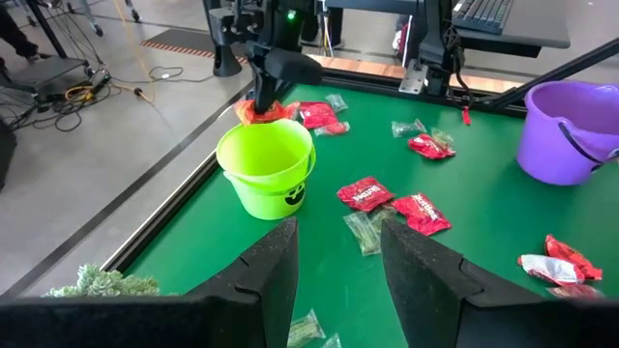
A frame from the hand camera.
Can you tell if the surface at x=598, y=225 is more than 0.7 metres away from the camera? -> no
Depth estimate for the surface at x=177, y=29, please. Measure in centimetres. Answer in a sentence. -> The camera sees the surface at x=177, y=29 at a depth of 364.8 centimetres.
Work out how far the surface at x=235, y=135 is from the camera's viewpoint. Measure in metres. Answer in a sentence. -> The distance between the lens and the surface at x=235, y=135 is 0.516 metres.
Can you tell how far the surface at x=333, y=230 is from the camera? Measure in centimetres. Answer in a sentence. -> The distance between the lens and the surface at x=333, y=230 is 50.2 centimetres.
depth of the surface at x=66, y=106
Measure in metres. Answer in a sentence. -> The distance between the lens and the surface at x=66, y=106 is 2.515 metres.
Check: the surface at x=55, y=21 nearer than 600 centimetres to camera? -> yes
